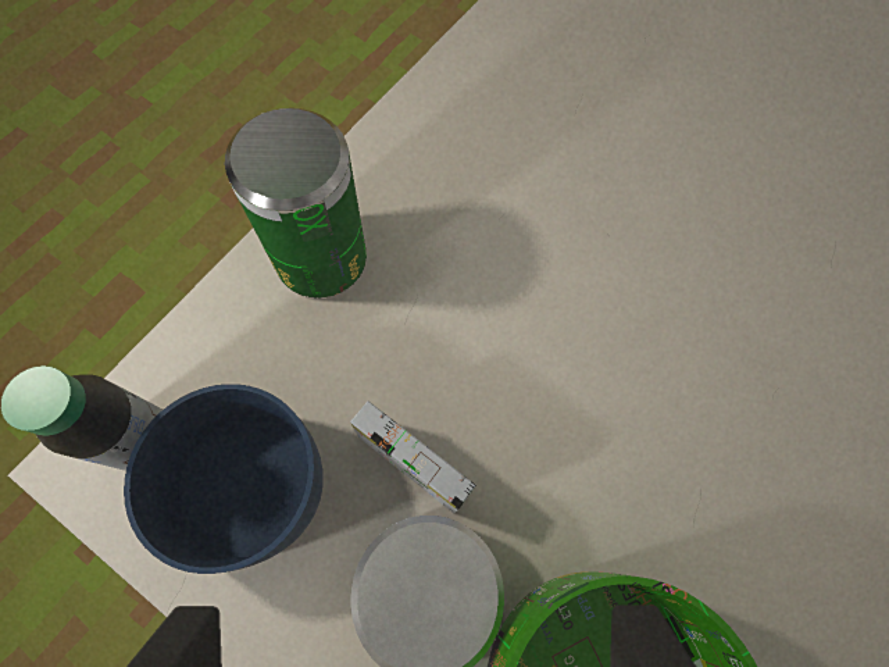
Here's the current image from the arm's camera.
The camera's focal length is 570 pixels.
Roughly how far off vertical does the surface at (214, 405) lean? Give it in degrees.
3°
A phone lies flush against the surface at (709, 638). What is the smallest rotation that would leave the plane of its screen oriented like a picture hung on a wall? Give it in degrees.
0°
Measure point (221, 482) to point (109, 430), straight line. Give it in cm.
8.7 centimeters
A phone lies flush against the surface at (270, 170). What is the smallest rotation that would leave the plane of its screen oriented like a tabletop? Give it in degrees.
0°
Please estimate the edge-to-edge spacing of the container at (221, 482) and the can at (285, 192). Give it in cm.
8.1 centimeters
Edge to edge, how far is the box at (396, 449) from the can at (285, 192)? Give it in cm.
9.2 centimeters
